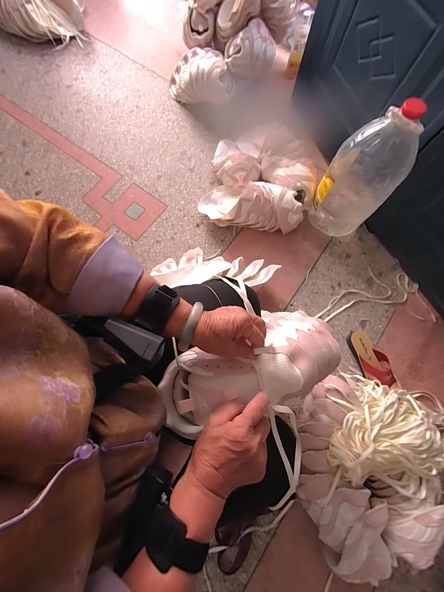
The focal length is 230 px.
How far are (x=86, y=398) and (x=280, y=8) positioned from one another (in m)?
1.450

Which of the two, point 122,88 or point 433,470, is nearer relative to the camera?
point 433,470

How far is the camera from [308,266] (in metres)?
0.871

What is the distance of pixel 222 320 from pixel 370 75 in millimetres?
947

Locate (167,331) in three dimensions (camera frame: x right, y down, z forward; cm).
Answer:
(-6.7, 4.3, 28.1)

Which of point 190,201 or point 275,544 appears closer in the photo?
point 275,544

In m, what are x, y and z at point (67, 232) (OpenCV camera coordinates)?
(-0.164, -0.068, 0.244)

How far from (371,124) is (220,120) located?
65.0 centimetres

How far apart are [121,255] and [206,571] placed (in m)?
0.917

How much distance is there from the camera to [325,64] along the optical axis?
34.30 inches

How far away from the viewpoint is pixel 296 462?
1.089ft

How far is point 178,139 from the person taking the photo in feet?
3.279

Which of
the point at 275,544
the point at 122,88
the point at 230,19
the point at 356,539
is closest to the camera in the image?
the point at 356,539

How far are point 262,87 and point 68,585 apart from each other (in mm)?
1590

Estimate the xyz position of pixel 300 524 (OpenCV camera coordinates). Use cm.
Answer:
(23.0, 67.1, 67.4)

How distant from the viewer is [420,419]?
25.52 inches

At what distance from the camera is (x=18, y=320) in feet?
0.606

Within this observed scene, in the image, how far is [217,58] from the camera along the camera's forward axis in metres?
0.904

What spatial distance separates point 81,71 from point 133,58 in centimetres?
26.6

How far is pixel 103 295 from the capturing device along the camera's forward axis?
262 millimetres

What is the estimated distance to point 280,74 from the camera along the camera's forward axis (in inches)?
45.75

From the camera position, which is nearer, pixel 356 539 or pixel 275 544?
pixel 356 539

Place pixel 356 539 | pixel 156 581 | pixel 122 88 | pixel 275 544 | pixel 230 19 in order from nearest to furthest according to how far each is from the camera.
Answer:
pixel 156 581, pixel 356 539, pixel 275 544, pixel 230 19, pixel 122 88
